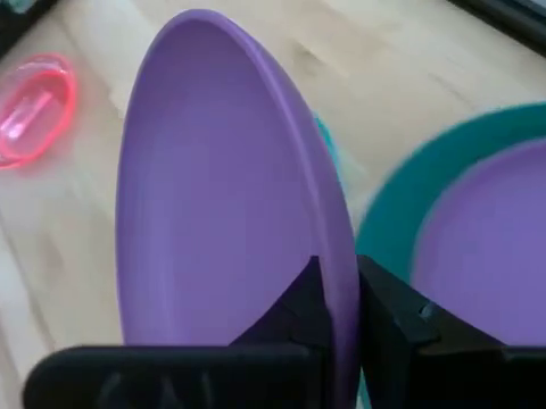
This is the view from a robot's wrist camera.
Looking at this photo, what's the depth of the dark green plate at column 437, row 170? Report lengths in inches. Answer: 9.6 inches from the camera.
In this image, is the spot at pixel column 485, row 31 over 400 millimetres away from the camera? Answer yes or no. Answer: no
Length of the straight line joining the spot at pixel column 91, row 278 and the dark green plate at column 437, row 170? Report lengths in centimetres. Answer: They're about 33.0 centimetres apart.
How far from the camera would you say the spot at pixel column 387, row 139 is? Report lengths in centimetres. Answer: 29.9 centimetres.
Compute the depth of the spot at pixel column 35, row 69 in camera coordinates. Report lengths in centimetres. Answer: Its depth is about 50.9 centimetres.
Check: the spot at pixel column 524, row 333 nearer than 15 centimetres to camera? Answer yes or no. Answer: no
